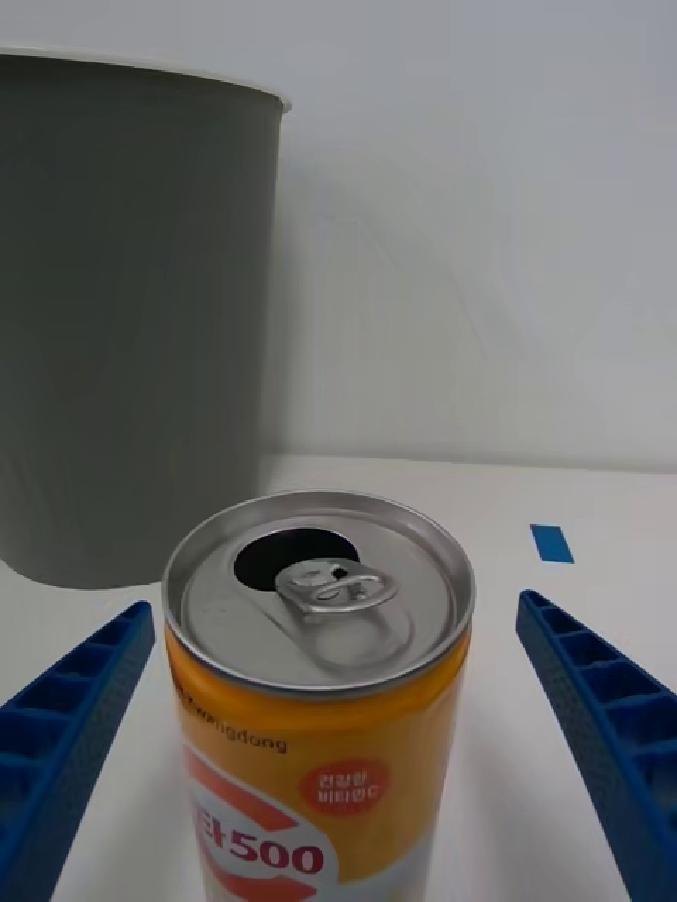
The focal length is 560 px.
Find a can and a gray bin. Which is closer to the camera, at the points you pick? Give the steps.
Can: at (319, 706), depth ≈ 7.2 cm
Gray bin: at (127, 326), depth ≈ 22.9 cm
Depths: 7.2 < 22.9
Answer: can
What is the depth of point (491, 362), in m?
0.40
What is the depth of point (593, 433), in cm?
41.8
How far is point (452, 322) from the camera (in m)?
0.39
